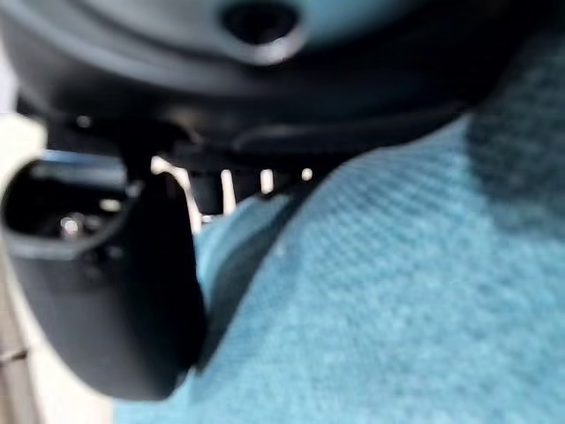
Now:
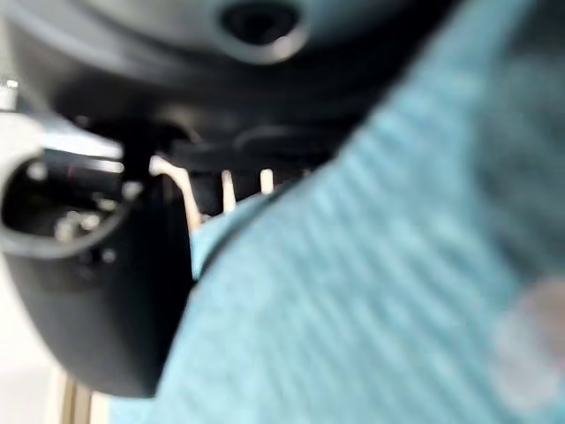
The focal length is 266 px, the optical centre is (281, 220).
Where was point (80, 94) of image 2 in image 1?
on the gripper
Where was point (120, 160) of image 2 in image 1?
moved
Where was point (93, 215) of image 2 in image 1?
moved
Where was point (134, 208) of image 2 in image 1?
on the gripper
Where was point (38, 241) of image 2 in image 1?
moved
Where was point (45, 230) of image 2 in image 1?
on the gripper
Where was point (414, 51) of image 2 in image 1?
moved
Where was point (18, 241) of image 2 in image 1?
moved
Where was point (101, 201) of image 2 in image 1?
moved
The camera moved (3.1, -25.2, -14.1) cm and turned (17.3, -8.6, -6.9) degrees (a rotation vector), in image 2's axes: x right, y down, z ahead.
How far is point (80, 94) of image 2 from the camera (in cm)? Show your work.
Same point in image 1: it moves with the camera, so can't triangulate
Estimated depth ≈ 5.0 cm
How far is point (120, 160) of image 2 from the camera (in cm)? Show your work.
Same point in image 1: it moved, so can't triangulate
Estimated depth ≈ 6.2 cm
